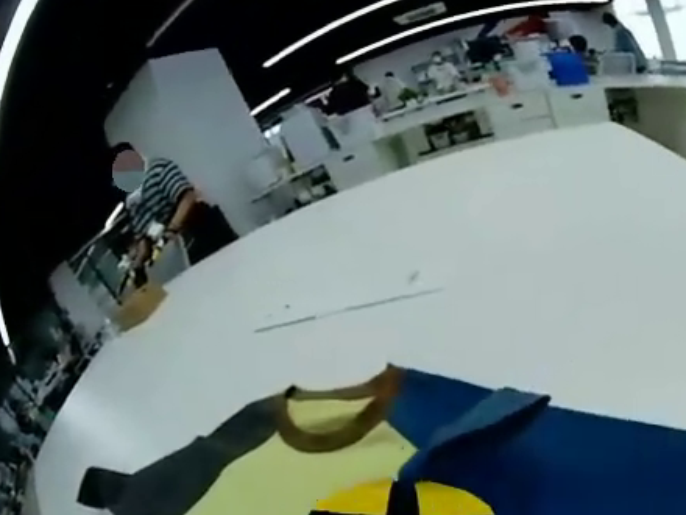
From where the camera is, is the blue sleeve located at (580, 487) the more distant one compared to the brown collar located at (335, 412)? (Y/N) N
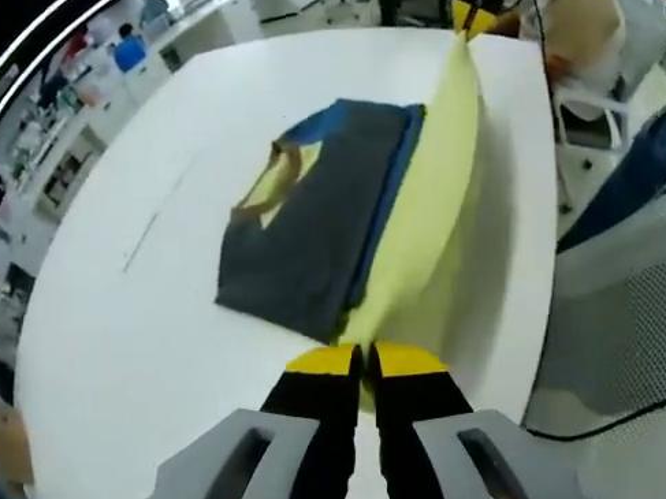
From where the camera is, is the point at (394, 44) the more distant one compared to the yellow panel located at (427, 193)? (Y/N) Y
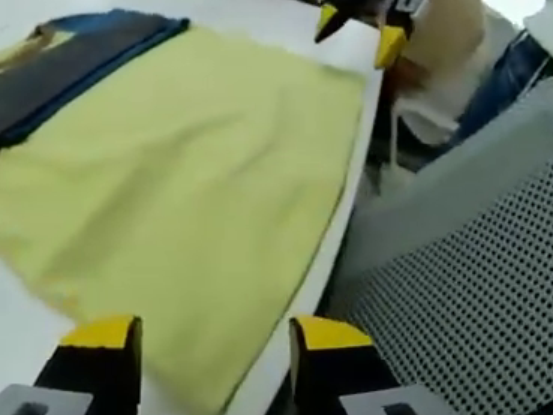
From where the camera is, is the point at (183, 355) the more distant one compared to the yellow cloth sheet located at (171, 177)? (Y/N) N
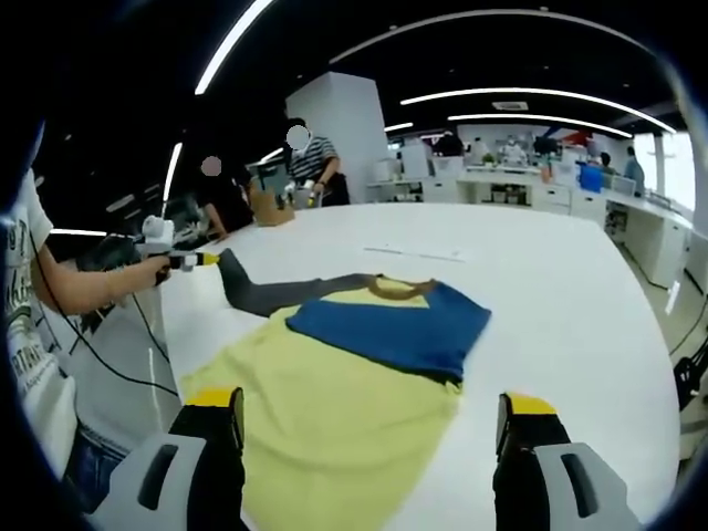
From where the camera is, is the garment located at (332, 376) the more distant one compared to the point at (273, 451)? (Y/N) Y
